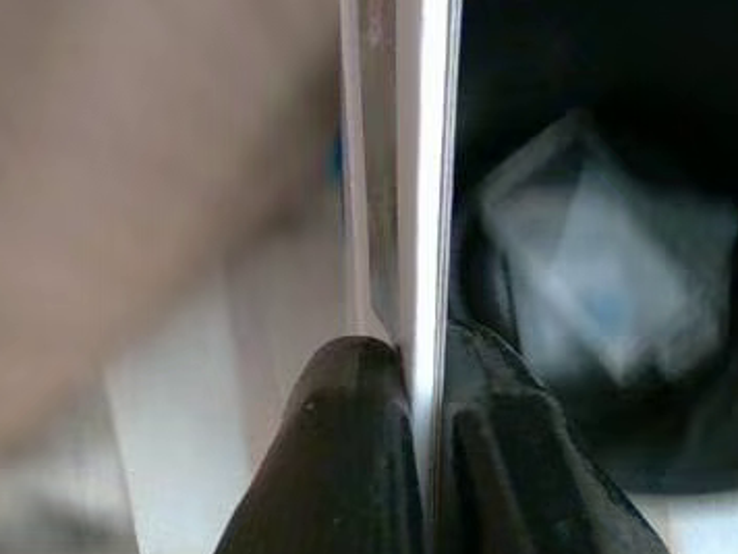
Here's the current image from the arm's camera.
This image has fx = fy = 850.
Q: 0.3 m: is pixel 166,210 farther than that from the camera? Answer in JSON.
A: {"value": true}
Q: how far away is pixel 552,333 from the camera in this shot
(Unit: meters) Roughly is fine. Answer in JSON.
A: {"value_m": 0.63}
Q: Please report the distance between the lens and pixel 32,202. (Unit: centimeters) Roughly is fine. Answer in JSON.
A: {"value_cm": 41}
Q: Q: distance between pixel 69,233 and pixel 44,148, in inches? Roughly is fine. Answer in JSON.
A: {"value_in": 4}
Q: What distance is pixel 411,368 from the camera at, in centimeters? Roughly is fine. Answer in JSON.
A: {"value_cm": 8}
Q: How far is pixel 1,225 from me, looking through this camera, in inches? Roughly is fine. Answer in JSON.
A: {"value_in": 16}
